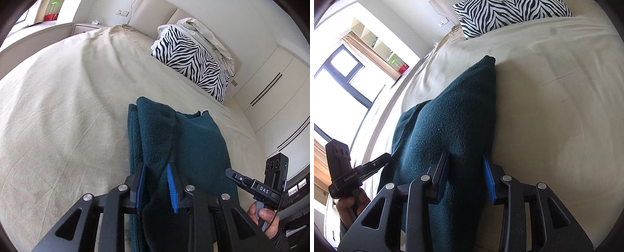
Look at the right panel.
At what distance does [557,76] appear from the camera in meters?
0.128

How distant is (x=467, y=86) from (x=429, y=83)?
0.282m

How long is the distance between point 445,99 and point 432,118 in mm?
30

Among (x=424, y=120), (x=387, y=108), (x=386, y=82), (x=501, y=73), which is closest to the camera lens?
(x=424, y=120)

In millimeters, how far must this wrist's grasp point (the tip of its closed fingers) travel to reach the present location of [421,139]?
63

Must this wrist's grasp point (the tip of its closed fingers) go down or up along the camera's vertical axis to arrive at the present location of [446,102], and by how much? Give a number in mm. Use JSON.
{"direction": "up", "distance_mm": 63}

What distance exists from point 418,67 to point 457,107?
5.647ft

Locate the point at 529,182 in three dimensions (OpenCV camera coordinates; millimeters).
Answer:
(62, 57, 95)

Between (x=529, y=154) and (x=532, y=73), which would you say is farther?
(x=532, y=73)

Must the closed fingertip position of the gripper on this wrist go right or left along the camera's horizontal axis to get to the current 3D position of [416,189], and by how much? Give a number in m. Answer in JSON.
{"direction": "left", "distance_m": 0.031}

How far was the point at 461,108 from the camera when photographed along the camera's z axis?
0.130m

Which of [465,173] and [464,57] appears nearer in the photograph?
[465,173]

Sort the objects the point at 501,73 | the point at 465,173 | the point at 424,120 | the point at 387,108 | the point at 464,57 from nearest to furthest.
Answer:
the point at 465,173
the point at 424,120
the point at 501,73
the point at 464,57
the point at 387,108

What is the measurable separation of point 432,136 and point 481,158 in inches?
2.42

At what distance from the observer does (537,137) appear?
11.3 cm

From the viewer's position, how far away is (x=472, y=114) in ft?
0.418

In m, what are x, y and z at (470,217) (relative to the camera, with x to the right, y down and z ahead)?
(0.004, 0.084, 0.085)

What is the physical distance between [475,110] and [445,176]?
0.076 metres

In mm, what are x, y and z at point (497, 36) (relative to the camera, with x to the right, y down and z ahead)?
(110, -306, 325)

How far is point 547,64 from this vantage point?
148mm

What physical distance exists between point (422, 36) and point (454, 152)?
2228 mm

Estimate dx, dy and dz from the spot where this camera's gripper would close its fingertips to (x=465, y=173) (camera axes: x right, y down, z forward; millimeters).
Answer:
(-1, 7, -29)

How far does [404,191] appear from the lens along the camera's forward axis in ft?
0.210

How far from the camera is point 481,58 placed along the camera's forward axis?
0.913ft

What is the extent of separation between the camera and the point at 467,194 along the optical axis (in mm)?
93

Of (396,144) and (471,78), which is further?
(396,144)

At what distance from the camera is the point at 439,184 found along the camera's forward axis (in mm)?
74
